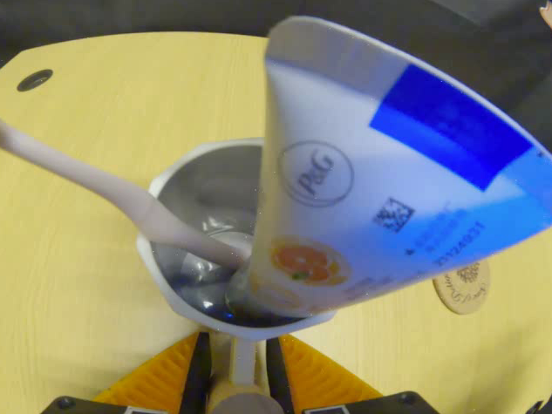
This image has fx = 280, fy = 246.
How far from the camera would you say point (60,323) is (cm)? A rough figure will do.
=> approx. 14 cm
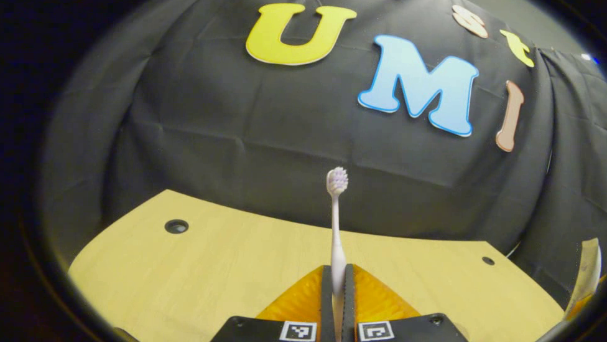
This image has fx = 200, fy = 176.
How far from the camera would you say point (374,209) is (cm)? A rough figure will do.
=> approx. 62 cm
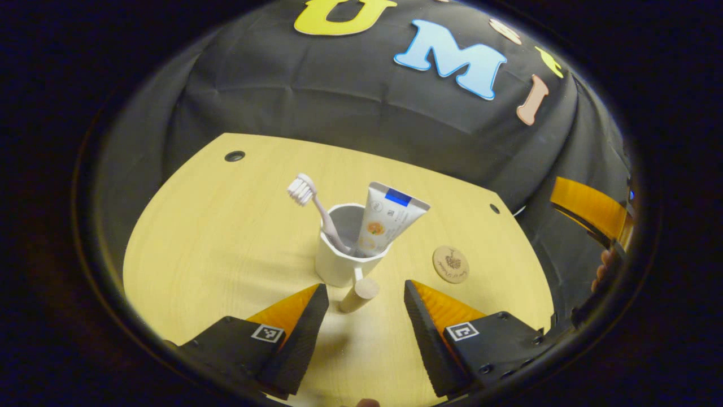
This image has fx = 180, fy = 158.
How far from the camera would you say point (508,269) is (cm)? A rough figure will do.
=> approx. 36 cm
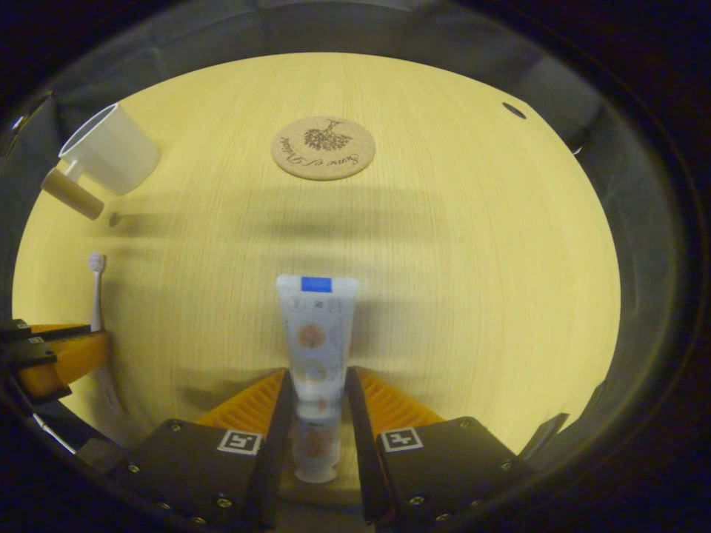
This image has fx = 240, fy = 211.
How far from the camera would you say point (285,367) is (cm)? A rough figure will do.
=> approx. 14 cm
